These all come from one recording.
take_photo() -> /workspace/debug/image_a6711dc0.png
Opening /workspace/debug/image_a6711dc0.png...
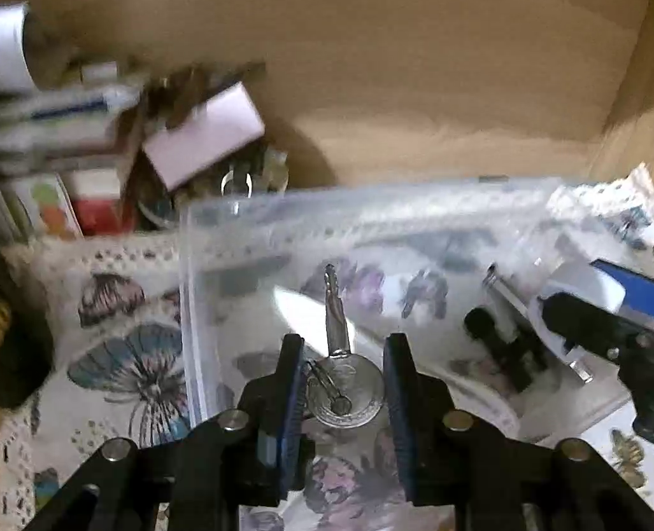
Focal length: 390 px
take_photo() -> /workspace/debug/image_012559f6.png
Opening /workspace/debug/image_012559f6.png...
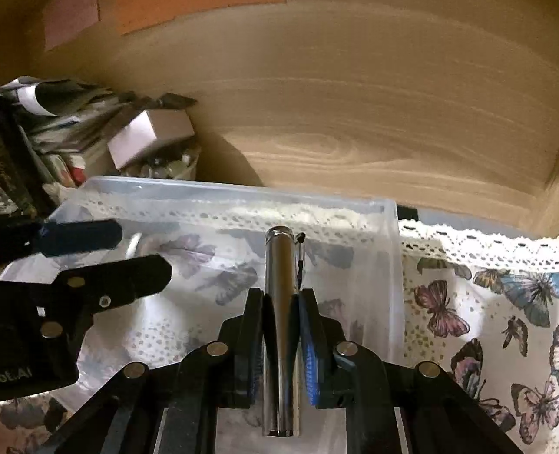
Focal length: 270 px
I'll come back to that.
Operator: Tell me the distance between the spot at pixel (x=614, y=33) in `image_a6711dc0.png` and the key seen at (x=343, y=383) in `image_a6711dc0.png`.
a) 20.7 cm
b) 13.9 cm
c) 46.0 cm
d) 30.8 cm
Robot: c)
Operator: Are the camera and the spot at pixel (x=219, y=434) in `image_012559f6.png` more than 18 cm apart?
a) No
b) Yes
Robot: a)
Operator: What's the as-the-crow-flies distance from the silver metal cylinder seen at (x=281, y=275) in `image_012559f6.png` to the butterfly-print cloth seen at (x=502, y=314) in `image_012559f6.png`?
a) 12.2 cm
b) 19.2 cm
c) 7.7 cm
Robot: b)
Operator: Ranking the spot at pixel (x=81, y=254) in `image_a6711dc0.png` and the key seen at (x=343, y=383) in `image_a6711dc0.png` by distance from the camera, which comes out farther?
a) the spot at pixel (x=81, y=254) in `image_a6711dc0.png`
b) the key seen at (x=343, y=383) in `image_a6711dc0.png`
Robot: a)
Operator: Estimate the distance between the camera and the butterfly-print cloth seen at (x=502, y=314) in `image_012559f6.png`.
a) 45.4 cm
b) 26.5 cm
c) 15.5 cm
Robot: c)
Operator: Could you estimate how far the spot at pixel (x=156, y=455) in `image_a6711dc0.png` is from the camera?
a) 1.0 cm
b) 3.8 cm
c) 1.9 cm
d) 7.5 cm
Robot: d)
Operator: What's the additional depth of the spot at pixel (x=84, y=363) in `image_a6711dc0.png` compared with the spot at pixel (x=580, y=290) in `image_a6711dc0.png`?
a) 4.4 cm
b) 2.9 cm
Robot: a)
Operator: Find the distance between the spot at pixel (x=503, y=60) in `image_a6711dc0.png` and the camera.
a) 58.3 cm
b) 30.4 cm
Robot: b)
